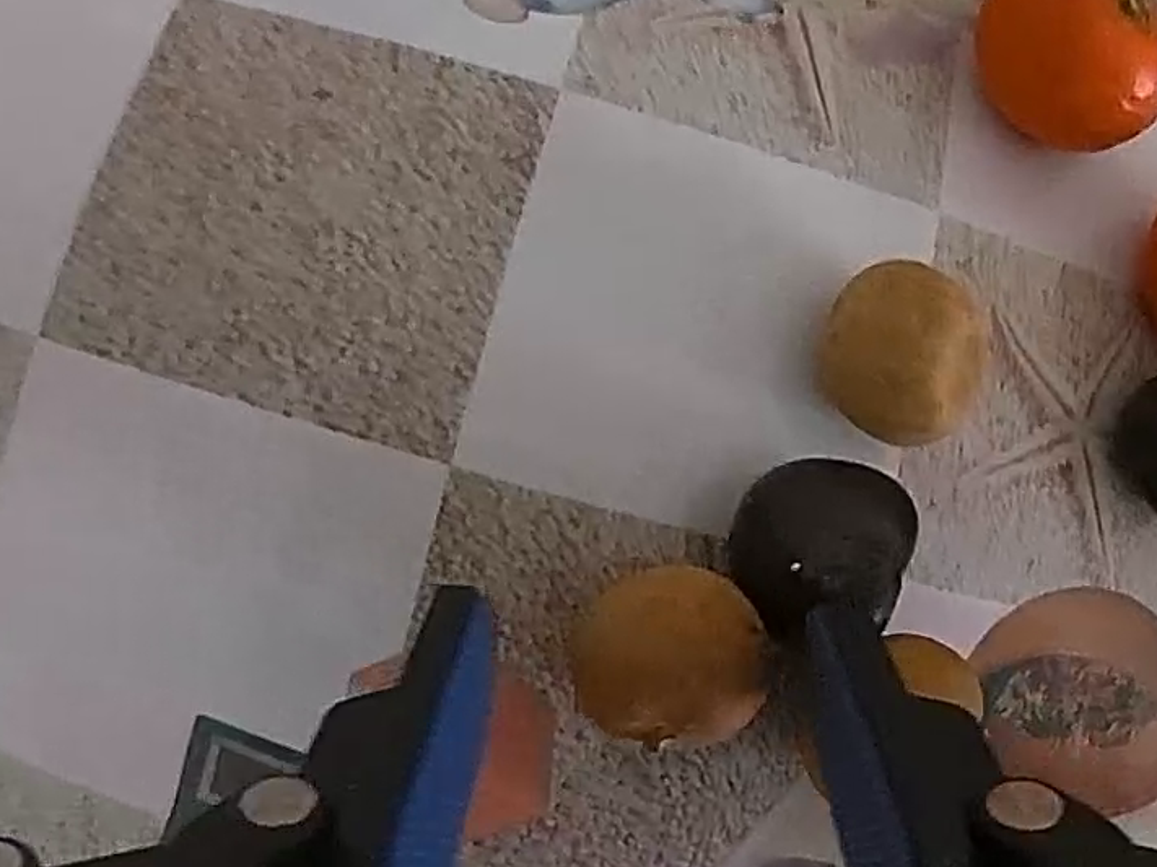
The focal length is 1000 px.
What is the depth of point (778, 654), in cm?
13.5
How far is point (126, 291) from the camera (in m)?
0.13
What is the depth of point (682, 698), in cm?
11.9
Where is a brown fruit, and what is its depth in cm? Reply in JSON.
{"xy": [669, 654], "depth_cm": 11.9}
